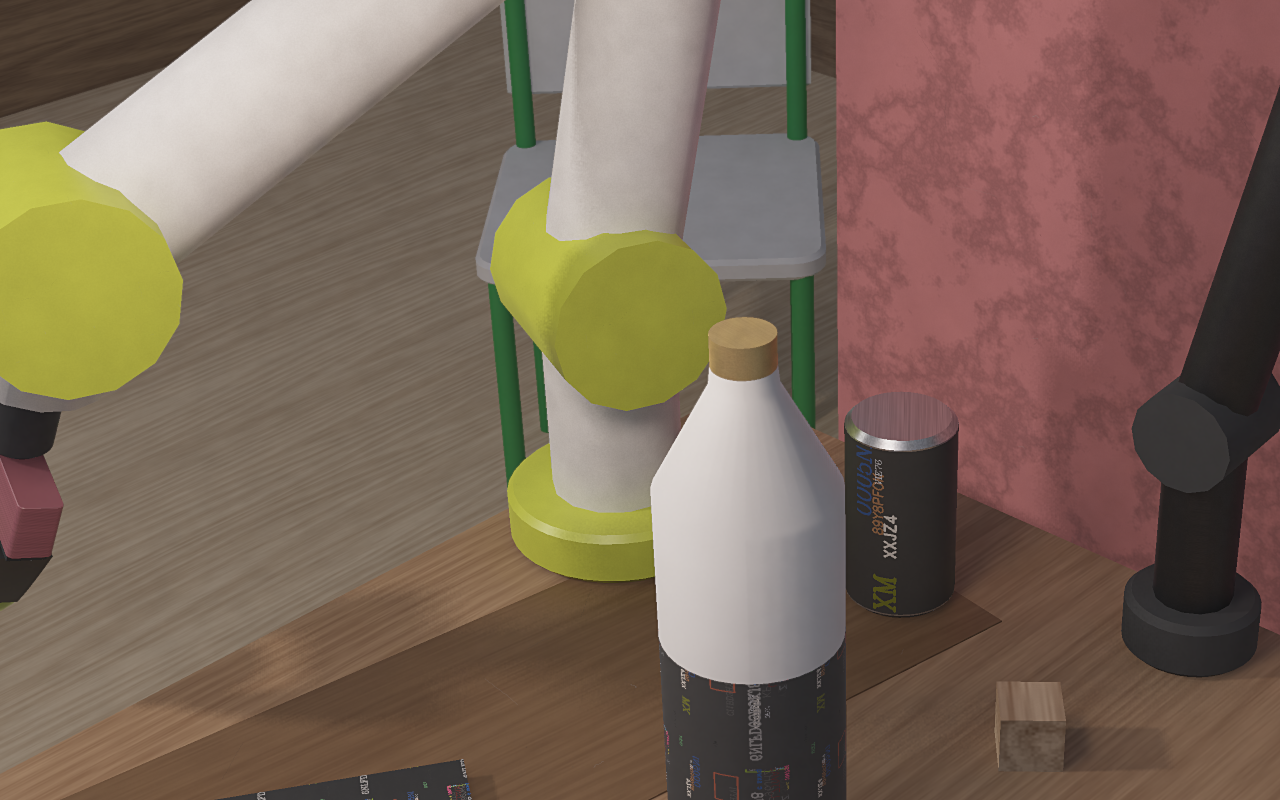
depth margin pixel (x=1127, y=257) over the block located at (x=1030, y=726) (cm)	25
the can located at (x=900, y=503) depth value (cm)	121
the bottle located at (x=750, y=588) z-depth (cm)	93
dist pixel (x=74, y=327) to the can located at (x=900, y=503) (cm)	47
